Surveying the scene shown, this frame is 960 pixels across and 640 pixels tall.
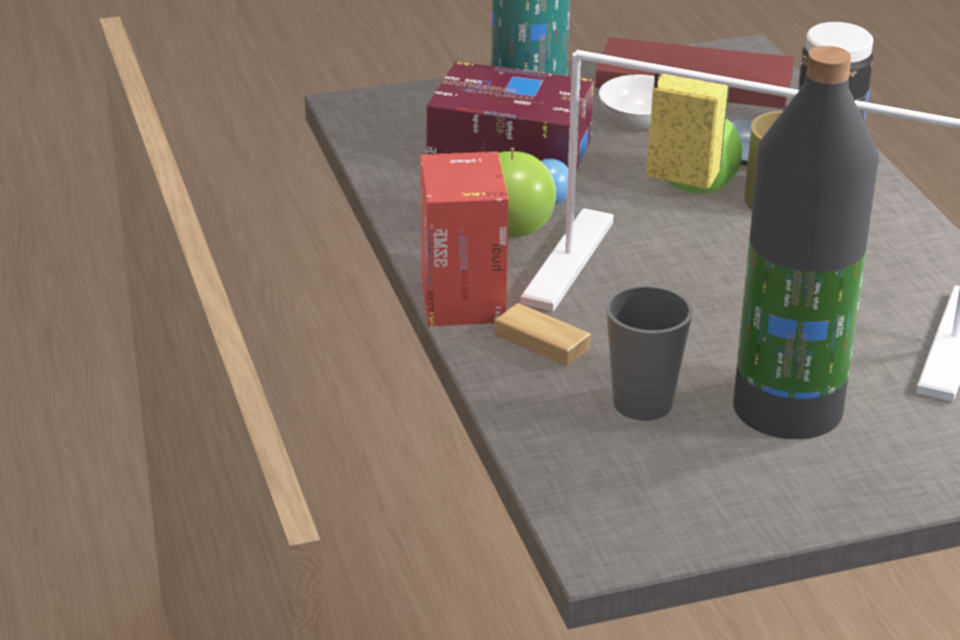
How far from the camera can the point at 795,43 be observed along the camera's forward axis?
11.843 feet

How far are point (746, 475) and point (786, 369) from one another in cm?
8.7

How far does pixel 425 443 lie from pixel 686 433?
1.077m

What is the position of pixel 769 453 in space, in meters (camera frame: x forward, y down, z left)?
(1.525, 0.103, -0.224)

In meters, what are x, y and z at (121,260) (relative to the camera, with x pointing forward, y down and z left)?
(2.964, -0.090, 0.540)

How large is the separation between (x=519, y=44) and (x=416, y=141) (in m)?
0.140

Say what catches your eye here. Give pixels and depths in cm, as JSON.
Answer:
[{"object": "bowl", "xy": [629, 100], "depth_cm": 199.6}]

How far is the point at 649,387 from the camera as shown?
153.6cm

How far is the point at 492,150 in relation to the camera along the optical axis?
186.3 centimetres

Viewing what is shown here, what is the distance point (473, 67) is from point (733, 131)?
0.269 metres

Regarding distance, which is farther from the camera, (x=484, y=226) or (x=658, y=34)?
(x=658, y=34)

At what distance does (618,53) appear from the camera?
2058mm

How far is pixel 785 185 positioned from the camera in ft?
4.673

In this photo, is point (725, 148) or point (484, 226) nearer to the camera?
point (484, 226)

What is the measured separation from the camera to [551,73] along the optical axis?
6.332 ft

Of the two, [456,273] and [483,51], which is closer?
[456,273]

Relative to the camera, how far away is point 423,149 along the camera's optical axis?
1925mm

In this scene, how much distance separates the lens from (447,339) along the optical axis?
65.00 inches
